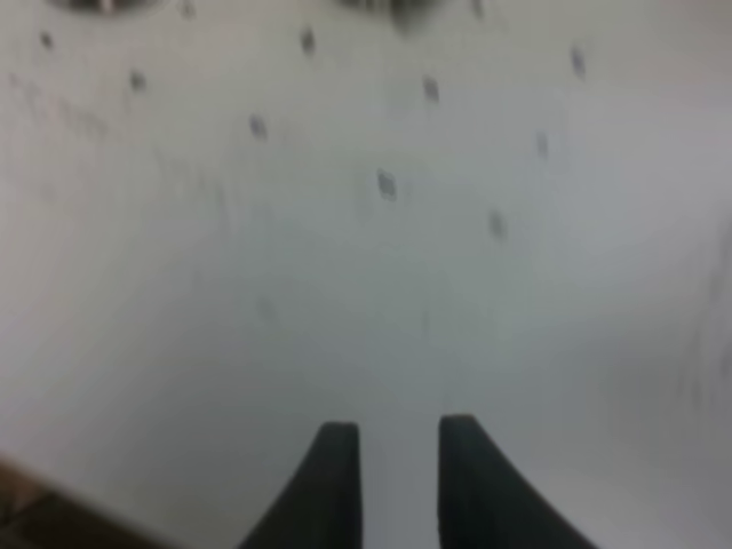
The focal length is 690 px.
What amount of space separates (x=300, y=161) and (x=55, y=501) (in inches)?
8.89

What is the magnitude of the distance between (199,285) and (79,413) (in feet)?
0.301

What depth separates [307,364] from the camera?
377mm

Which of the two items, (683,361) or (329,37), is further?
(329,37)

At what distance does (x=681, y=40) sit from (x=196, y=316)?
33.9 centimetres

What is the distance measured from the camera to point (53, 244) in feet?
1.326

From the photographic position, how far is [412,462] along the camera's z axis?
0.360 metres

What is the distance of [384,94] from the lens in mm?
428

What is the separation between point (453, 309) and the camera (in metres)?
0.385

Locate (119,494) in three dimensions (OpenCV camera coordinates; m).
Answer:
(-0.128, 0.112, 0.361)

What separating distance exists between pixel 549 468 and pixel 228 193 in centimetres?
23.4

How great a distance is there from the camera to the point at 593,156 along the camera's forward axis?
0.413 meters

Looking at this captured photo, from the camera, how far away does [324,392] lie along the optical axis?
37.2 cm

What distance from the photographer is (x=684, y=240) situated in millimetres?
396

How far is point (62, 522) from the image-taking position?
14.10 inches

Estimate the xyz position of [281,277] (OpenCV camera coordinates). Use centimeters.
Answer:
(-4.9, 0.1, 39.3)

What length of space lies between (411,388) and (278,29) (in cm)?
24.2

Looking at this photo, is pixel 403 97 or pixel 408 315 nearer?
pixel 408 315

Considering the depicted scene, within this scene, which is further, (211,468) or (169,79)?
(169,79)

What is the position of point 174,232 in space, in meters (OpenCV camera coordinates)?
(-0.112, -0.025, 0.403)

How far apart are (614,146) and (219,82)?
0.795ft
